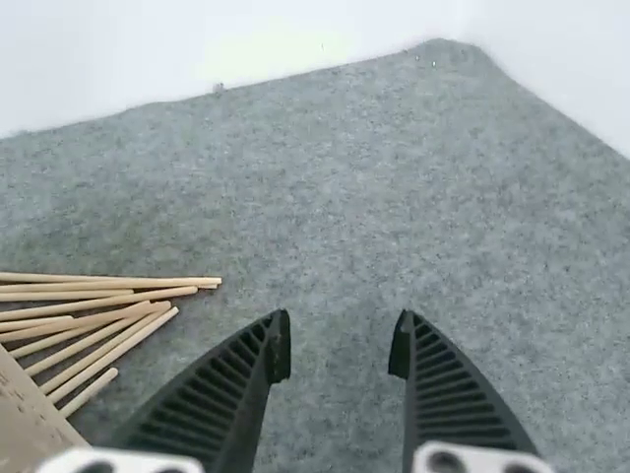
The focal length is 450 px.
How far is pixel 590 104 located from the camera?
0.451 m

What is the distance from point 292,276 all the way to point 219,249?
57mm

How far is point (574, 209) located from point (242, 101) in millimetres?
293

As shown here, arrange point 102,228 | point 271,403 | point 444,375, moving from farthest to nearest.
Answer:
point 102,228
point 271,403
point 444,375

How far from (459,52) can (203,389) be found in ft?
1.529

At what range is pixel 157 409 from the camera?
87 millimetres

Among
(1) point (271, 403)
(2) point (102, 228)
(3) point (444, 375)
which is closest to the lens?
(3) point (444, 375)

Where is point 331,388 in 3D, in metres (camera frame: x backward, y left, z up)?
(-0.257, -0.011, -0.088)

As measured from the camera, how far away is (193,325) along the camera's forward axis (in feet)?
0.923

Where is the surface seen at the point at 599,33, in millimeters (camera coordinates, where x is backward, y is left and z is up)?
(-426, -275, 192)

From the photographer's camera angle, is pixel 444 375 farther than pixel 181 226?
No

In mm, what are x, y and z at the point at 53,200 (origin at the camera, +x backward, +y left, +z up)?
(-344, 197, 26)

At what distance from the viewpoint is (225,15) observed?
1.447ft

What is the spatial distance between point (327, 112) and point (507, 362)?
0.255 meters

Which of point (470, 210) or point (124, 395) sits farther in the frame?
point (470, 210)

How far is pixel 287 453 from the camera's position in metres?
0.236

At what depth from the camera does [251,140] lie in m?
0.387

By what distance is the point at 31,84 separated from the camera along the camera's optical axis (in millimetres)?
410

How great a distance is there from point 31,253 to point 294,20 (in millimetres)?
335

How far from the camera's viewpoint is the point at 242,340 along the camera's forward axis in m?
0.115

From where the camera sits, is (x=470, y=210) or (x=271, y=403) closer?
(x=271, y=403)

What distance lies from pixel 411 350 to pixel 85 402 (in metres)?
0.218

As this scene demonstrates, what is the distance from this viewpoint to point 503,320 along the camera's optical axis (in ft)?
0.924
